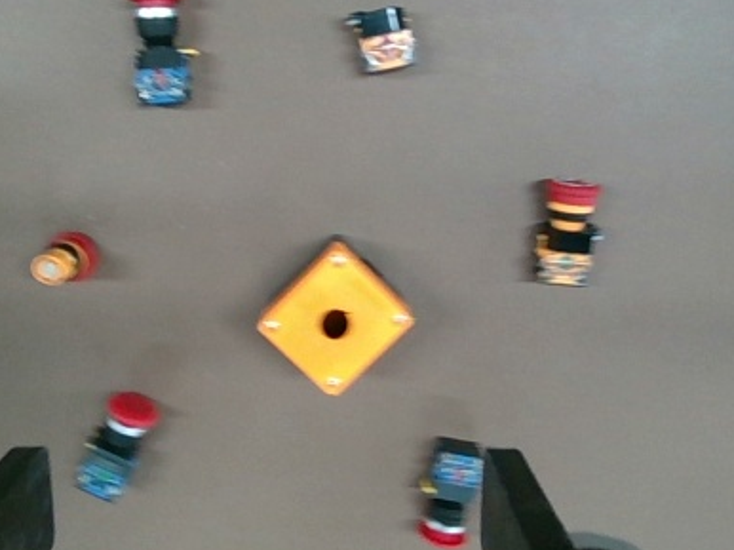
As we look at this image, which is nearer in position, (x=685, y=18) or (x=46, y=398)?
(x=685, y=18)

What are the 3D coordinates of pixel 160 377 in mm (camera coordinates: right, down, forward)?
(-161, 80, 574)

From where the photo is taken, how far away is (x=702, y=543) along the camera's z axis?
2.058ft

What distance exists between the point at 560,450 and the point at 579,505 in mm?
52

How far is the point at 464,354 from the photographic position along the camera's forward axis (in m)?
0.579

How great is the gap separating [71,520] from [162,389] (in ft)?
0.459

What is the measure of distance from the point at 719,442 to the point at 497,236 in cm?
24.7

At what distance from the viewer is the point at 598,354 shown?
1.913ft

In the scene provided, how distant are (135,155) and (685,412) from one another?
46.7 centimetres

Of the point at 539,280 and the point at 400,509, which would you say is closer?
the point at 539,280

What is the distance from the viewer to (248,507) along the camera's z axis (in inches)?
23.79

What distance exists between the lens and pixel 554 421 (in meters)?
0.596

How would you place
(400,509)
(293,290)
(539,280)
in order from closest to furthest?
1. (293,290)
2. (539,280)
3. (400,509)

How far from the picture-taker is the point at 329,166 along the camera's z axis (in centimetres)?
53.8

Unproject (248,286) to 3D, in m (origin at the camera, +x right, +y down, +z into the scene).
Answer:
(-0.091, 0.008, 0.558)

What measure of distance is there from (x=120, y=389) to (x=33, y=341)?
0.077 metres

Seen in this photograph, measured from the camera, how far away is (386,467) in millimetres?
600

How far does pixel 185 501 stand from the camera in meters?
0.601

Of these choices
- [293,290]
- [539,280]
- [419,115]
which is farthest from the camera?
[539,280]

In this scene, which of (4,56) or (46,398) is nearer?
(4,56)

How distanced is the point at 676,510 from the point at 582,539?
78mm

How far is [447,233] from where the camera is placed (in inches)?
21.83

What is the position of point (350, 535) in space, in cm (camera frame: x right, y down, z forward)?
(-1.4, 21.1, 61.4)
